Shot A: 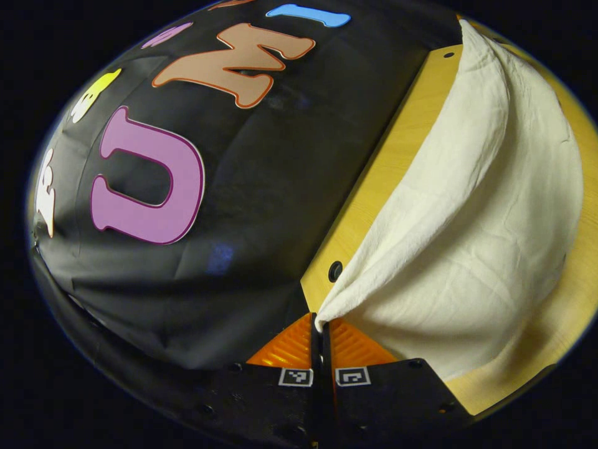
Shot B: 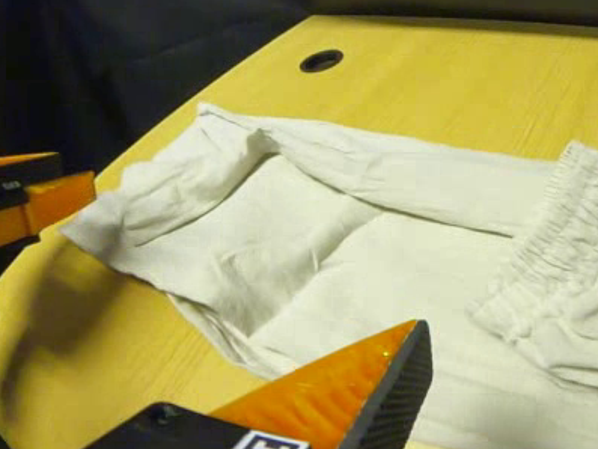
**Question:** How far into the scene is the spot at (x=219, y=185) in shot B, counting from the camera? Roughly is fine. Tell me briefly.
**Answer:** 400 millimeters, roughly.

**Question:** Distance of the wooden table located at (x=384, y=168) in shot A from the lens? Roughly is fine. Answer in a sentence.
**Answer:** That's 420 millimeters.

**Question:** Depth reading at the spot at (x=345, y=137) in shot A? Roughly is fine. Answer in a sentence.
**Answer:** The spot at (x=345, y=137) in shot A sits about 420 millimeters away.

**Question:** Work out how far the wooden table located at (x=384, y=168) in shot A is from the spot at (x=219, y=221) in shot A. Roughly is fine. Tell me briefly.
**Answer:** 398 millimeters

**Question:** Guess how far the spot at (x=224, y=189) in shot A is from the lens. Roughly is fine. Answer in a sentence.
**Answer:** Its depth is about 393 millimeters.

